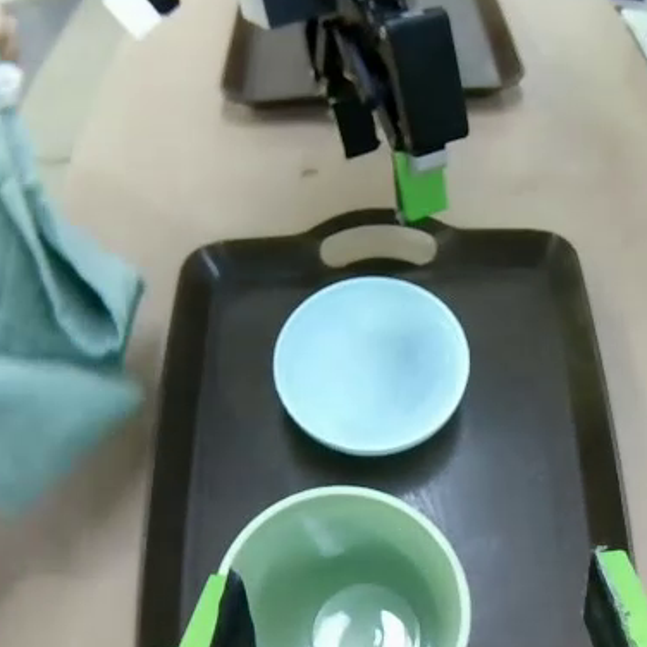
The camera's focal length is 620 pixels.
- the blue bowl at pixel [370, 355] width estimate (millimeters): 113
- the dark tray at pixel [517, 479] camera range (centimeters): 37.9
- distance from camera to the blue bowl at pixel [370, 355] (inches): 14.6
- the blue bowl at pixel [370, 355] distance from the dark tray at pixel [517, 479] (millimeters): 119
